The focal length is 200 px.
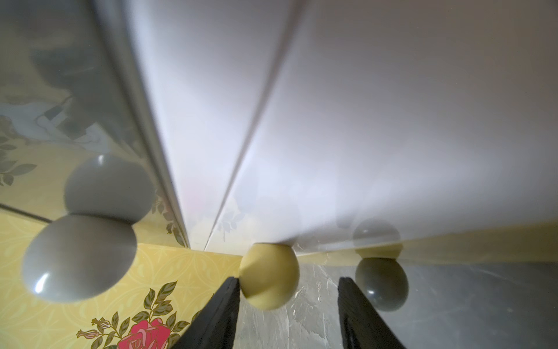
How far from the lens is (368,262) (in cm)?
11.8

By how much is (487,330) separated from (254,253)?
122 millimetres

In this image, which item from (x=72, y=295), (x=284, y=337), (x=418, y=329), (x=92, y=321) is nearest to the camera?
(x=72, y=295)

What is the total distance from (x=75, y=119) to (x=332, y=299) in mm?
232

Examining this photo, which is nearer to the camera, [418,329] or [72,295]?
[72,295]

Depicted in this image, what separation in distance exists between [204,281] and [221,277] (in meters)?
0.05

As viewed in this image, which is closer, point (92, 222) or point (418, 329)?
point (92, 222)

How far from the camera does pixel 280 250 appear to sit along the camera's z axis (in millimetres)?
98

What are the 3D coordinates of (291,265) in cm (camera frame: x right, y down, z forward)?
(0.3, 4.1, 9.5)

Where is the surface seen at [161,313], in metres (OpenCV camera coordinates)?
(-0.342, 0.358, 0.543)

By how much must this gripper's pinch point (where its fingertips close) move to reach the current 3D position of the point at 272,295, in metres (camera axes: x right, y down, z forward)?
(-0.006, -0.001, -0.008)

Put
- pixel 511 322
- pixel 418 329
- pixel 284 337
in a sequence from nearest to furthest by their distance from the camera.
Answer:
pixel 511 322, pixel 418 329, pixel 284 337

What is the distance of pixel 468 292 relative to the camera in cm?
10.8

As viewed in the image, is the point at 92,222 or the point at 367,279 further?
the point at 367,279

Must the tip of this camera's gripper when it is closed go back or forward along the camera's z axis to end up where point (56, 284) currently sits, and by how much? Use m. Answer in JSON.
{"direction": "back", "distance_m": 0.032}

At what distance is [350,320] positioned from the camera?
0.238ft

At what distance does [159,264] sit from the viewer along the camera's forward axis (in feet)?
1.90

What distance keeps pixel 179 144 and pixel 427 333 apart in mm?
168

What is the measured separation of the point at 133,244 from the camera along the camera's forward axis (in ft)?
0.26

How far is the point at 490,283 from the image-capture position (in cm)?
10.1

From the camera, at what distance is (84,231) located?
0.07m

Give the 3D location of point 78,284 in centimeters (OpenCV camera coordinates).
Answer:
(-6.8, 3.4, 6.5)

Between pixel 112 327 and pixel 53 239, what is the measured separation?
2.155ft

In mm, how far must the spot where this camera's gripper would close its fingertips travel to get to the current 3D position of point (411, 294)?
98

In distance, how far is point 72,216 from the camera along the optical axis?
0.230 feet

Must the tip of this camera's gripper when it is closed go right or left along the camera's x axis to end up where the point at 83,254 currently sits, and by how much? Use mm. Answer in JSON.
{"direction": "left", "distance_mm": 68}
